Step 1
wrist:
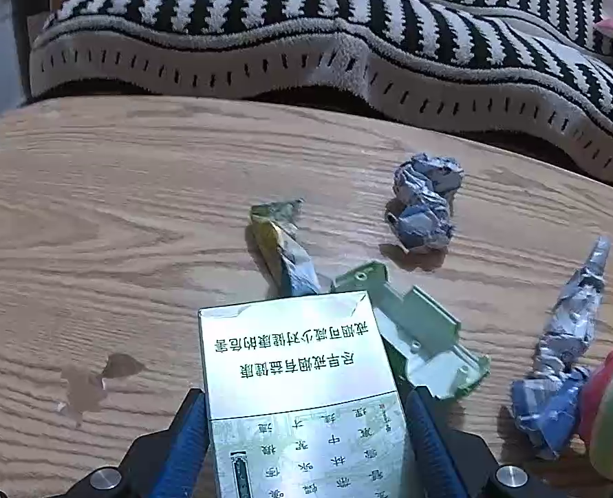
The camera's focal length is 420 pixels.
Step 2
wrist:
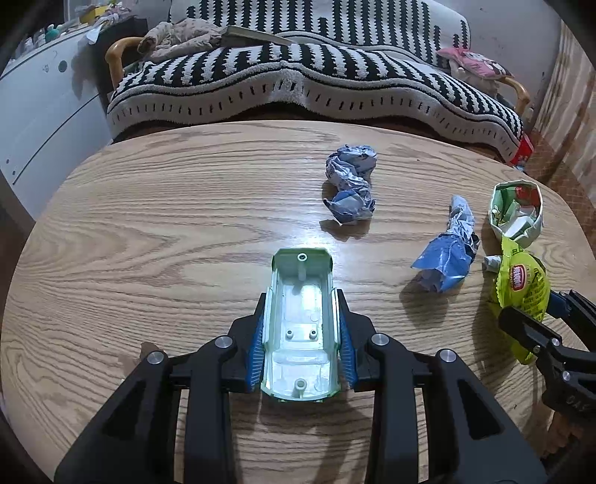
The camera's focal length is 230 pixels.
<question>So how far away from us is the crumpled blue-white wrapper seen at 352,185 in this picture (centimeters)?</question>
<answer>It's roughly 17.0 centimeters from the lens.</answer>
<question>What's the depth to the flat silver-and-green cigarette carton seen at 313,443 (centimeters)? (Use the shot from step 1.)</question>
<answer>Roughly 10.3 centimeters.</answer>
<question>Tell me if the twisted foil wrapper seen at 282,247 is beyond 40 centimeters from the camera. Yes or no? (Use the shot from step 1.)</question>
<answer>no</answer>
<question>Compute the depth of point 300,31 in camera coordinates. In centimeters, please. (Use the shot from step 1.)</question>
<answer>Roughly 64.9 centimeters.</answer>
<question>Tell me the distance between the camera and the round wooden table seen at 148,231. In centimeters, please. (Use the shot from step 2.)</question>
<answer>The camera is 16.8 centimeters from the round wooden table seen at 148,231.</answer>
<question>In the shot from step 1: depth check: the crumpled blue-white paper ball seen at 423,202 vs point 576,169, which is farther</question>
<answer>I think point 576,169.</answer>
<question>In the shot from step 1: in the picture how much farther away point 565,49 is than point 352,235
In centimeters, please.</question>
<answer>Looks like 52.8 centimeters.</answer>
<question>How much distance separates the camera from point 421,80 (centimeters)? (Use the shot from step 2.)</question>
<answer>Point 421,80 sits about 50.2 centimeters away.</answer>
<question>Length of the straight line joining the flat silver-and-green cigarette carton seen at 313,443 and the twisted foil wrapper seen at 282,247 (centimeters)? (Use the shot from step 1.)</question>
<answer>Around 12.5 centimeters, point to point.</answer>
